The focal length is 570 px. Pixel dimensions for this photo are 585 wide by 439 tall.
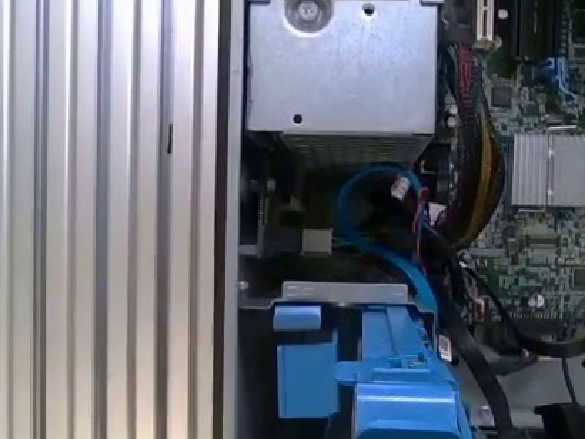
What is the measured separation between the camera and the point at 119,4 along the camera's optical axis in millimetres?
376

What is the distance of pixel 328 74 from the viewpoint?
190 mm

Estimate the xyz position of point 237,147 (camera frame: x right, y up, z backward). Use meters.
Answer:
(-0.017, 0.023, -0.187)

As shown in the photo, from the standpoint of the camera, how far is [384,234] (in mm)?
263

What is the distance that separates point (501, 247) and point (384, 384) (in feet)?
0.761

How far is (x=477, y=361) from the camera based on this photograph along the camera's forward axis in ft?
0.719

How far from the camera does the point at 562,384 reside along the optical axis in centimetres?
32.3

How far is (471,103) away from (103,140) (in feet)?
0.765

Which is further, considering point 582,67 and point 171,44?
point 171,44

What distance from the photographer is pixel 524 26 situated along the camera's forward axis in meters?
0.320

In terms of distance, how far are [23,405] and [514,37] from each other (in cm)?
37.5

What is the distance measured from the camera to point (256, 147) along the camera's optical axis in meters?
0.208

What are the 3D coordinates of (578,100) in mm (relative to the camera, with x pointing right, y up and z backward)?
(166, 69, -318)

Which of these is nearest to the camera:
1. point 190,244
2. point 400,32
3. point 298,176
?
point 400,32

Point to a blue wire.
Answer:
(344, 210)

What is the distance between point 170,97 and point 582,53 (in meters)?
0.250

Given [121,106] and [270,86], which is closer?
[270,86]

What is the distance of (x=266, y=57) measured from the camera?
0.629ft
